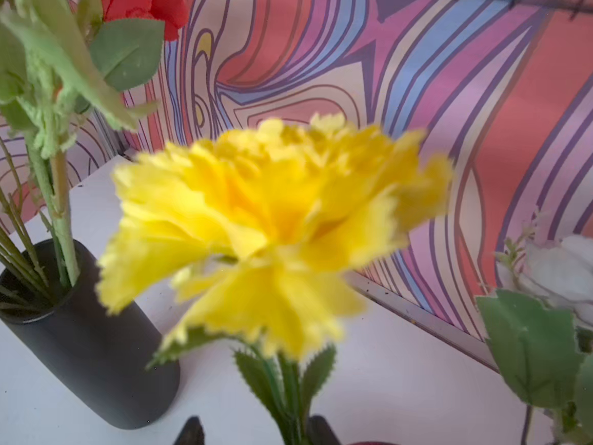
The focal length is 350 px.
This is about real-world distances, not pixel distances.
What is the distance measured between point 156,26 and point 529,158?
0.300m

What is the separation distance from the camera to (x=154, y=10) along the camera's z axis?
0.755 ft

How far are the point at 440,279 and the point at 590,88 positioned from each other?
8.79 inches

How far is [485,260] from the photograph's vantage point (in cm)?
38.4

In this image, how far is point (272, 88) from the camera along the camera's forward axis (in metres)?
0.414

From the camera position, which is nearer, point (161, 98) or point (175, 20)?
point (175, 20)

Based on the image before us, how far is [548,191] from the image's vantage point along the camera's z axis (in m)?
0.315

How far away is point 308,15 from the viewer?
340 mm

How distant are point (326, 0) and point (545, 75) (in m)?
0.181

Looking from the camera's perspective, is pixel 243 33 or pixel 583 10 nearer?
pixel 583 10

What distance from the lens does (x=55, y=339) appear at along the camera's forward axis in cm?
23.5

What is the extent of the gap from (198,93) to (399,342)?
0.412 meters

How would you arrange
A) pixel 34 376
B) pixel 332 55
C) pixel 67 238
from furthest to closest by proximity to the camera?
pixel 34 376 → pixel 332 55 → pixel 67 238

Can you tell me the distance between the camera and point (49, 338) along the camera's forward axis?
23.2cm

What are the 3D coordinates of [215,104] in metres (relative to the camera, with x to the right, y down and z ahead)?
(-0.118, -0.155, 0.485)

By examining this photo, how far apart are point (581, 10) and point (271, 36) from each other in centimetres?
25.1

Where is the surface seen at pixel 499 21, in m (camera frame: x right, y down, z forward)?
(0.140, -0.131, 0.269)

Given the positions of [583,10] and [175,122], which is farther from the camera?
[175,122]

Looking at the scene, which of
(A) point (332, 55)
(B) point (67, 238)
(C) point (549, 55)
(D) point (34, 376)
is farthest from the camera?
(D) point (34, 376)

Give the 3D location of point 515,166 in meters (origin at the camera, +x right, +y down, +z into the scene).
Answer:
(0.181, -0.043, 0.318)

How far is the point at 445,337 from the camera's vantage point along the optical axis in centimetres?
43.4

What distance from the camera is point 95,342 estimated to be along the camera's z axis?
0.848 ft

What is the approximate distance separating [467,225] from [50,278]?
0.386 m
